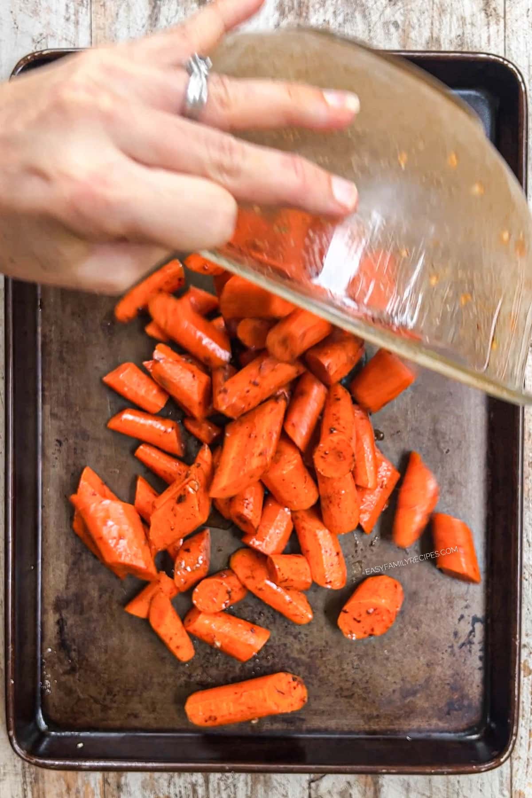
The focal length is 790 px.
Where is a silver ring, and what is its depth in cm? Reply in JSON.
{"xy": [196, 85], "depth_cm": 25.5}
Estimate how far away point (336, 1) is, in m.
0.466
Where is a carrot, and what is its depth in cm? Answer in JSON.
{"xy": [246, 700], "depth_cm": 44.1}
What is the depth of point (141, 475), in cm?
45.7
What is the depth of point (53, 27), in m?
0.463
